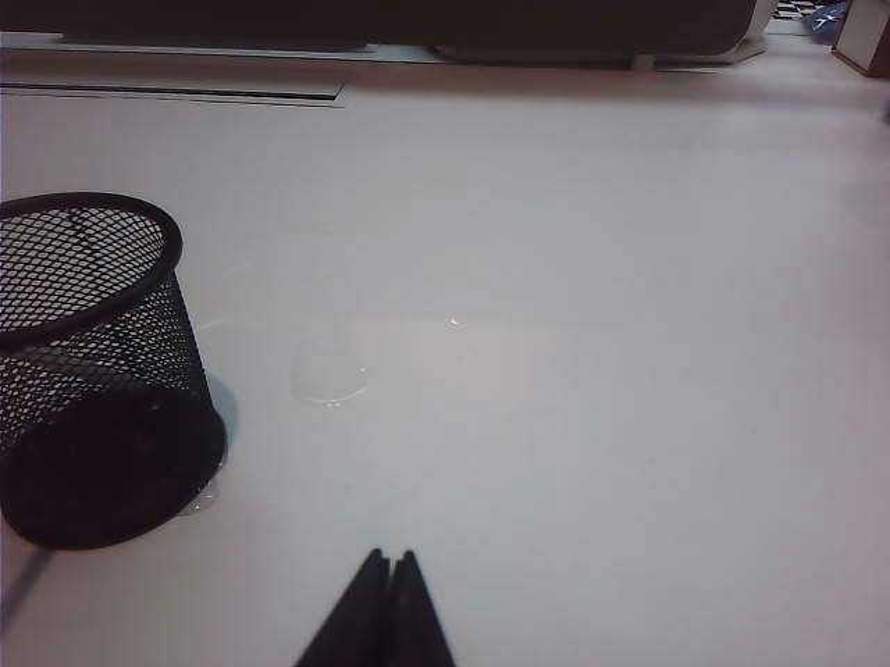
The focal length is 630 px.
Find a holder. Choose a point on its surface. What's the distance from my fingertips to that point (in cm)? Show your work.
Where the fingertips would meet: at (393, 577), depth: about 9.6 cm
Holder: at (88, 364), depth: about 20.0 cm
Ahead = object depth - fingertip depth = 20.0 - 9.6 = 10.4 cm
Right of the fingertips: about -10.6 cm
Down from the fingertips: about -2.7 cm
Total distance = sqrt(ahead^2 + right^2 + down^2) = sqrt(10.4^2 + (-10.6)^2 + (-2.7)^2) = 15.1 cm
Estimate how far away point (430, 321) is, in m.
0.34
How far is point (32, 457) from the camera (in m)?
0.22
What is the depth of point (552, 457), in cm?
26.8
